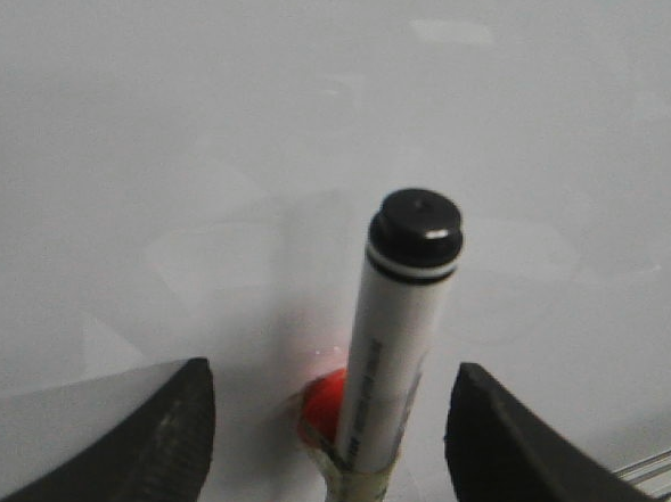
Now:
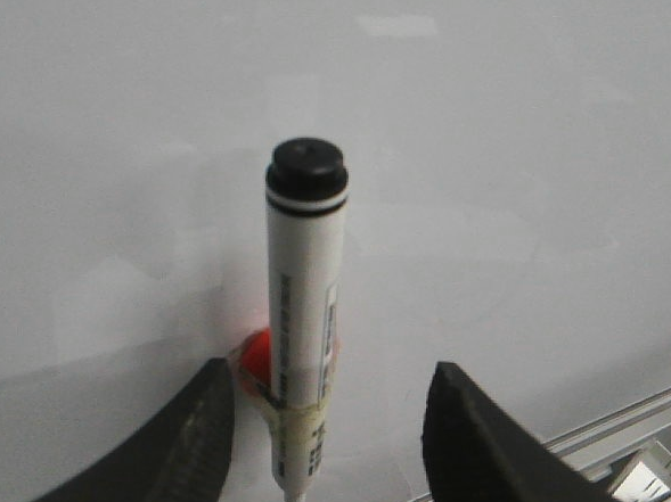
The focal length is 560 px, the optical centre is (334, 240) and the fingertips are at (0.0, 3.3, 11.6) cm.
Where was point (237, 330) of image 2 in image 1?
[298, 375]
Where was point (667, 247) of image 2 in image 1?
out of view
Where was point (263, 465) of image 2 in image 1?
out of view
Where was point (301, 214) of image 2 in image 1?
[405, 280]
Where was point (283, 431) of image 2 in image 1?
[343, 492]
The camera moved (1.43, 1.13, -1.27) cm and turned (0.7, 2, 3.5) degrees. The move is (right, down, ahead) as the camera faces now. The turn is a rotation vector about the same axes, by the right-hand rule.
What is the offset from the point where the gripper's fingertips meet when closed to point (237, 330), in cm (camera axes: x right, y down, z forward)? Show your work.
Same point in image 1: (298, 375)
Lens distortion: small
Corrected for the turn = (298, 375) rotated by (-0.7, -2, -3.5) degrees = (287, 385)
Shift in y = 385 − 330 = 55 px
Pixels from centre = 385 − 240 = 145 px
Depth = (focal length × move down − pixels from centre × move ahead) ÷ shift = (560 × 1.13 − 145 × (-1.27)) ÷ 55 = (632.8 − (-184.15)) ÷ 55 = 816.95 ÷ 55 = 14.9 cm
Right of the camera = (x − centre x) × depth ÷ focal length = (237 − 334) × 14.9 ÷ 560 = -2.6 cm
Down from the camera = (y − centre y) × depth ÷ focal length = (330 − 240) × 14.9 ÷ 560 = 2.4 cm
Offset = (right, down, depth) − fingertips = (-2.6, 2.4, 14.9) − (0.0, 3.3, 11.6) = (-2.6, -0.9, 3.3) cm
Between the fingers? no
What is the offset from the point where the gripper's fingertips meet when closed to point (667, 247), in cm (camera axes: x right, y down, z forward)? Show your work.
Same point in image 1: out of view, so can't triangulate
Depth ≈ 26.3 cm
Right of the camera ≈ 15.4 cm
Down from the camera ≈ 0.3 cm
Offset = (right, down, depth) − fingertips = (15.4, 0.3, 26.3) − (0.0, 3.3, 11.6) = (15.4, -3.0, 14.7) cm
Between the fingers? no
